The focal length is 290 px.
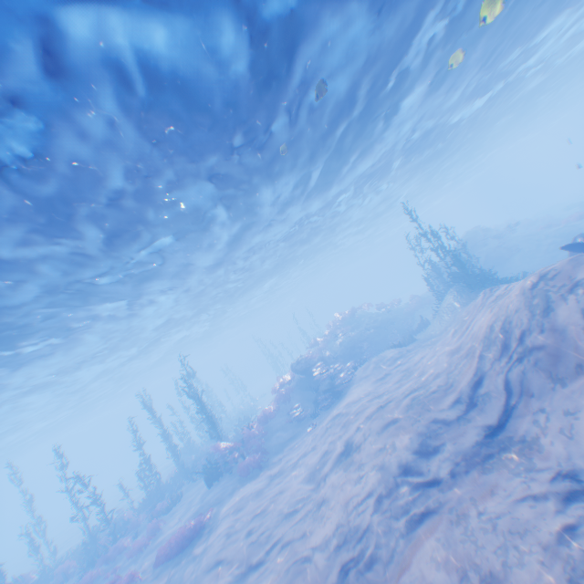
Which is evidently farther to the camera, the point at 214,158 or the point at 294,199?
the point at 294,199

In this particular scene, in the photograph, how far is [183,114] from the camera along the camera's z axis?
884 centimetres

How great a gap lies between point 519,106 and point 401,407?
1441 inches

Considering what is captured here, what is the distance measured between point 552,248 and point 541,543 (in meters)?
25.2

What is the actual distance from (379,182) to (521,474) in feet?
82.1

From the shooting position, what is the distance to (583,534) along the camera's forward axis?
4.37 m

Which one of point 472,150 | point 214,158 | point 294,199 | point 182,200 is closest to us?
point 214,158

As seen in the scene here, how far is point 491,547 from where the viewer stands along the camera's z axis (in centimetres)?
496

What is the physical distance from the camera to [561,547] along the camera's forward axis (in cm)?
439

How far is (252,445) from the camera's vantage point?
17.6 m

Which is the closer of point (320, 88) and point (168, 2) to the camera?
point (168, 2)

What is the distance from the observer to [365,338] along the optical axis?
2620 cm

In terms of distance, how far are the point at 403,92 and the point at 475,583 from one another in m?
18.2

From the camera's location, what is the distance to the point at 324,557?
734 cm

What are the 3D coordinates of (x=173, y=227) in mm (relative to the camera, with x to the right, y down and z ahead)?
(-5707, -3107, 14102)

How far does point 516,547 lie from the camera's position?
4.75 metres

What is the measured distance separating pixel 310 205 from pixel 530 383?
58.4 feet

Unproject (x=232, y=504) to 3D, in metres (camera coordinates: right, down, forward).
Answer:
(-2.82, 10.00, 13.77)

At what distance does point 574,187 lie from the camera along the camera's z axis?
2327 inches

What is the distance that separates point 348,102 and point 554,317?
11467 millimetres

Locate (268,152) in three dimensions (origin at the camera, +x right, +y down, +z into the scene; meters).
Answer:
(-1.04, -6.19, 12.99)

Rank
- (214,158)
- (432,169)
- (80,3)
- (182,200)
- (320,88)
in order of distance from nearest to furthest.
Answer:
1. (80,3)
2. (320,88)
3. (214,158)
4. (182,200)
5. (432,169)

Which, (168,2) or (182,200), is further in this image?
(182,200)
